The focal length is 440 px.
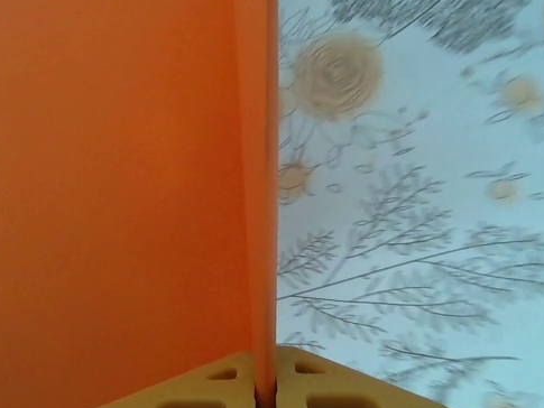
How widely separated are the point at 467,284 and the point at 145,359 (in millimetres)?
133

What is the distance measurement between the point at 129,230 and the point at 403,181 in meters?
0.12

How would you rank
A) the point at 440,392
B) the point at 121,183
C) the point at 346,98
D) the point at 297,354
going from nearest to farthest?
1. the point at 297,354
2. the point at 121,183
3. the point at 440,392
4. the point at 346,98

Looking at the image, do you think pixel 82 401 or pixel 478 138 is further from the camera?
pixel 478 138

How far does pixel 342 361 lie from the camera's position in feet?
0.65

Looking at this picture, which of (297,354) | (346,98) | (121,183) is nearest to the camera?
(297,354)

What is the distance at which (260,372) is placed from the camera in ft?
0.24

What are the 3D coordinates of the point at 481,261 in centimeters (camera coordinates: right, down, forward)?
(8.8, 2.4, 18.8)

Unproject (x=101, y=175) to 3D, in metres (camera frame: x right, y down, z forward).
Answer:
(-0.053, -0.009, 0.136)

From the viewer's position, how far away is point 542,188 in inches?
7.27

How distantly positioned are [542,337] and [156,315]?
15.3cm

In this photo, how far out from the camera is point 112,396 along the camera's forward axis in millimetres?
142

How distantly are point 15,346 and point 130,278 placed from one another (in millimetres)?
52

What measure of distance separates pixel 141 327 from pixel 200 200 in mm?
46

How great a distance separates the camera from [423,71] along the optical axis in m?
0.20

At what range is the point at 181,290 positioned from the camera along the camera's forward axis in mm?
135

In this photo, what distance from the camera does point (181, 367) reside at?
137mm

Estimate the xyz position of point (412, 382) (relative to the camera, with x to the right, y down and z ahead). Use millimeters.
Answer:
(60, 77, 190)

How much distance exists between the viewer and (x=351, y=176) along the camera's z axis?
20.3cm

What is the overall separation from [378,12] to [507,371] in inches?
6.55

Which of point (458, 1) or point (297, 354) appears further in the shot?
point (458, 1)

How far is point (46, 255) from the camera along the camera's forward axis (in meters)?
0.14

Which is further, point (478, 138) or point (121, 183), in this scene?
point (478, 138)
